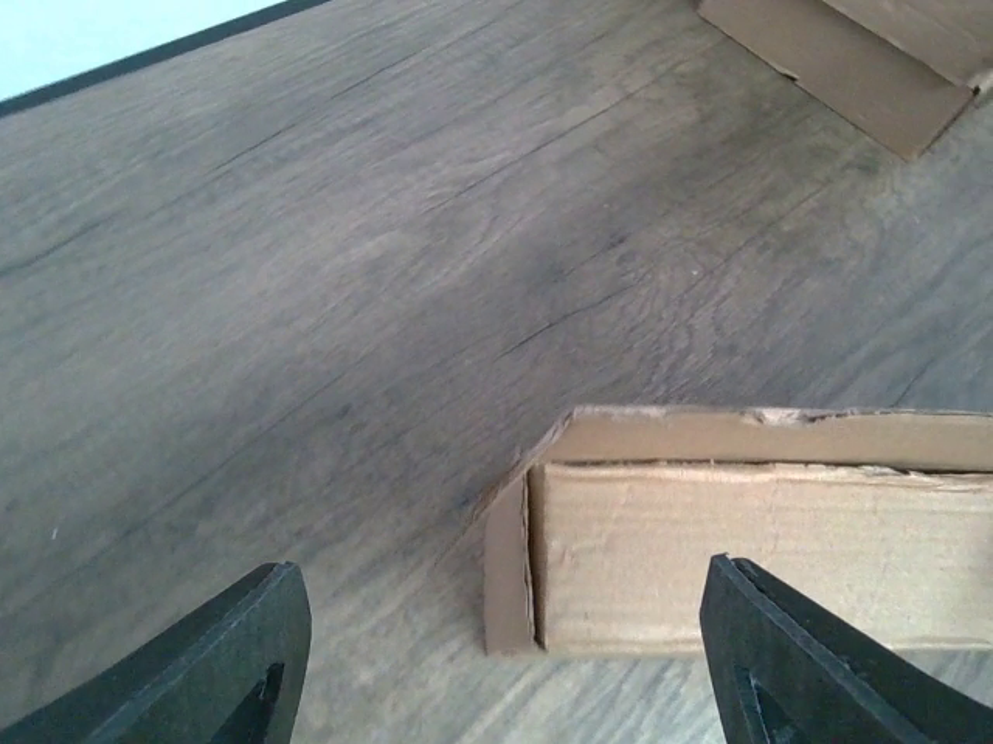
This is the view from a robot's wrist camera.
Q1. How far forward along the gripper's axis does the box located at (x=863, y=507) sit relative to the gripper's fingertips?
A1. 6.5 centimetres or so.

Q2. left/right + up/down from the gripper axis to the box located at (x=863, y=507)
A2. It's 9.9 centimetres right and 3.2 centimetres down in the gripper's frame.

